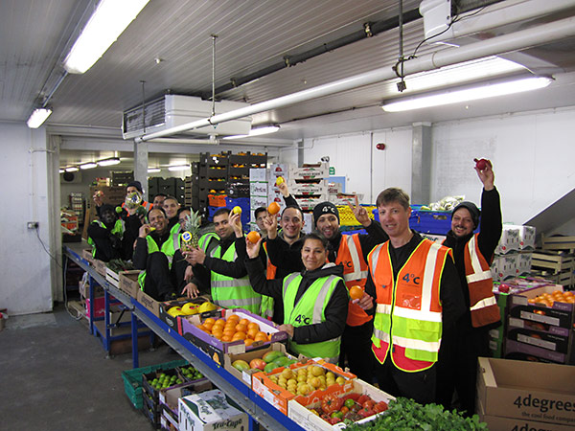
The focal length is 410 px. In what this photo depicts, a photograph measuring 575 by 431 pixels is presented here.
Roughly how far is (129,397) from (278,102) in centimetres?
353

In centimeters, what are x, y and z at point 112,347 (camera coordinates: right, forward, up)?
(-250, 592, -188)

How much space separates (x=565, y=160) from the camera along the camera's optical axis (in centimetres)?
824

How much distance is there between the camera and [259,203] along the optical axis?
8016 mm

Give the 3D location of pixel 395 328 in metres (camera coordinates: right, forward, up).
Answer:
(0.65, 2.50, -0.68)

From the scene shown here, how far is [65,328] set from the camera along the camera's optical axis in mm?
7305

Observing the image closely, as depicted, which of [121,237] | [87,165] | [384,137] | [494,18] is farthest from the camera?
[87,165]

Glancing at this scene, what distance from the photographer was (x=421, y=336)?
241cm

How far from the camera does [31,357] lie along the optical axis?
5.98 metres

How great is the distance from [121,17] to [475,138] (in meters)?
8.88

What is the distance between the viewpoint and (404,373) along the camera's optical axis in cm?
246

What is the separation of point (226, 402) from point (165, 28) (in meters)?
3.17

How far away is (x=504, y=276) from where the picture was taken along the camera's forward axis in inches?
237

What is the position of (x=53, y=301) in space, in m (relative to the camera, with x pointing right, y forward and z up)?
(-4.91, 8.67, -1.80)

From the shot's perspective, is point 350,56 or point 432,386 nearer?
point 432,386

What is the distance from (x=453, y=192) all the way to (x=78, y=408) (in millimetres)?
8879

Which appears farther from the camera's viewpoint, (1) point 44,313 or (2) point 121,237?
(1) point 44,313

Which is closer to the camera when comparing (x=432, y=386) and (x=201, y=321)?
(x=432, y=386)

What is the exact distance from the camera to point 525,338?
3.44 metres

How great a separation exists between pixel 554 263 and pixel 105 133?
33.3 feet

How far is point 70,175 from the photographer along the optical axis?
24.2 meters

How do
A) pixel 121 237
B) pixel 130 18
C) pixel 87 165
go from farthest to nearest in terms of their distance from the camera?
1. pixel 87 165
2. pixel 121 237
3. pixel 130 18

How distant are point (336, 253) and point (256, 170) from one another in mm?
4466
